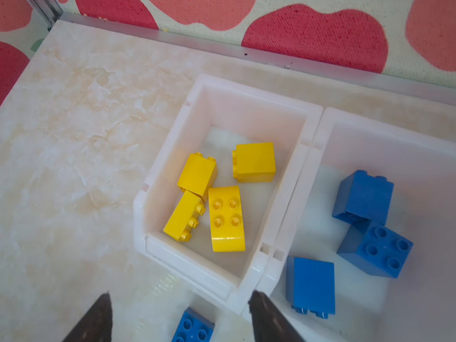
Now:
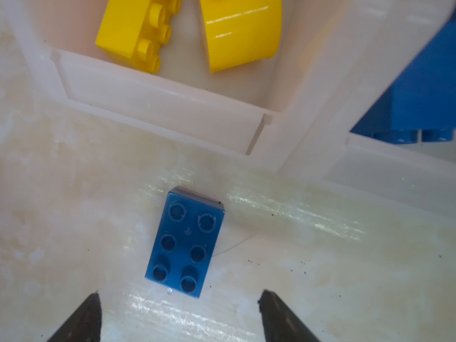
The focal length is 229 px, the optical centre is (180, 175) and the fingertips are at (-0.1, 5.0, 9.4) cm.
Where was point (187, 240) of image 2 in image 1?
out of view
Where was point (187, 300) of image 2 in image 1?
out of view
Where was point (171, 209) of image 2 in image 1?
[184, 321]
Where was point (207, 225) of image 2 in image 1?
[202, 336]
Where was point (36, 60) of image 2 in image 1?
[138, 237]
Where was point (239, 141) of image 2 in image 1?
[222, 294]
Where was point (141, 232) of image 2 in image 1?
[164, 332]
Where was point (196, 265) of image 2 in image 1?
out of view
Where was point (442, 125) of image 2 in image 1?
[319, 309]
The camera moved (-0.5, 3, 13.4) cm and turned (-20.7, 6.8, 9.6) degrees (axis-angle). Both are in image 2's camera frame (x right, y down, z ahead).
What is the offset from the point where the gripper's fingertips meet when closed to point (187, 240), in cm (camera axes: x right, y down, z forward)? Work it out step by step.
In image 1: out of view, so can't triangulate
Depth ≈ 12.2 cm
Right of the camera ≈ 0.4 cm
Down from the camera ≈ 3.2 cm
Offset = (right, down, depth) - fingertips = (0.4, 3.2, 12.2) - (-0.1, 5.0, 9.4) = (0.5, -1.8, 2.8) cm
Is that point where the fingertips would close? no
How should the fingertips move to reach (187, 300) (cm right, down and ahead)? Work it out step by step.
In image 1: out of view, so can't triangulate
Depth ≈ 14.4 cm
Right of the camera ≈ 0.4 cm
Down from the camera ≈ 7.4 cm
Offset = (right, down, depth) - fingertips = (0.4, 7.4, 14.4) - (-0.1, 5.0, 9.4) = (0.5, 2.4, 5.0) cm
Is that point where the fingertips would close? no
